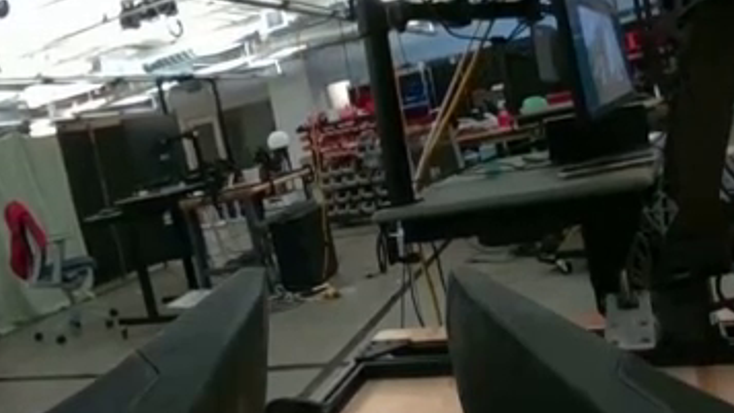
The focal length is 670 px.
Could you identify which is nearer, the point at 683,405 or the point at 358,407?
the point at 683,405

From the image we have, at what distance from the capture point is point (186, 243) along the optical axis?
14.663 ft

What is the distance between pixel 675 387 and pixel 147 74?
5584mm

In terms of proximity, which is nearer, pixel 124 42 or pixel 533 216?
pixel 533 216

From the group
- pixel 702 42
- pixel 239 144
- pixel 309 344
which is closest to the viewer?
pixel 702 42

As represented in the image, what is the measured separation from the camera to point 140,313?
4.305 meters

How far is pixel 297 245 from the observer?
14.409ft

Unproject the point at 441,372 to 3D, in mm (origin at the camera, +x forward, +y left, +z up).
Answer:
(816, -85, -198)

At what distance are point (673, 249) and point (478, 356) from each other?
671 mm

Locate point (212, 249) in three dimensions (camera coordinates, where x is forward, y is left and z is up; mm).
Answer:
(4687, 1110, -307)

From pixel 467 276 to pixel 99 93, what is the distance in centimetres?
563.7

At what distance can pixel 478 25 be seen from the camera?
1.362 meters

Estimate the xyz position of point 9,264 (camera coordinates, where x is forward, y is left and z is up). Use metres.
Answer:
(4.453, 2.519, -0.409)

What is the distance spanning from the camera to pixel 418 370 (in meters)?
0.828

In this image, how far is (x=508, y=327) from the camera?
84mm

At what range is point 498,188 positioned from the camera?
123.3 centimetres

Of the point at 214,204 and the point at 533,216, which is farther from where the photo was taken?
the point at 214,204

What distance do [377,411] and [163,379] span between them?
0.714 m

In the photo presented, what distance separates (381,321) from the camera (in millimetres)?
3608

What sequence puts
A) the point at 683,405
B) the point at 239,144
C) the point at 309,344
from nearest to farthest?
the point at 683,405
the point at 309,344
the point at 239,144

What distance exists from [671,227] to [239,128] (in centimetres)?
466.3

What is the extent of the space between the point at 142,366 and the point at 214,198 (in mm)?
4474

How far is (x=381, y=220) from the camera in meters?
1.236
